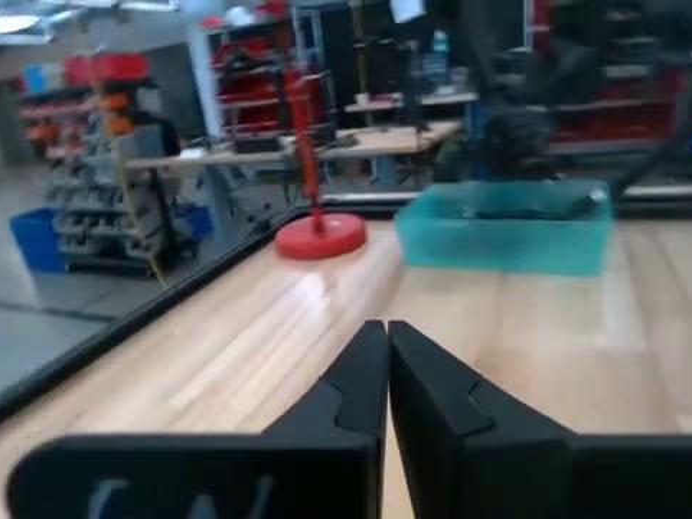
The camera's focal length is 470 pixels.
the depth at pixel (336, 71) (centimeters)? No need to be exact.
About 499 cm
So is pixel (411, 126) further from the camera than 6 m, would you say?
No
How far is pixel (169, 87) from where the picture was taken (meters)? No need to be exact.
About 4.78 m
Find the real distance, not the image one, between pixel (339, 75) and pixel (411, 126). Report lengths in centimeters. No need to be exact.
About 276 cm
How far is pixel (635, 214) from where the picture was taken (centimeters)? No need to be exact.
About 68 cm
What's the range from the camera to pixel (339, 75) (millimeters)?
About 4995 mm
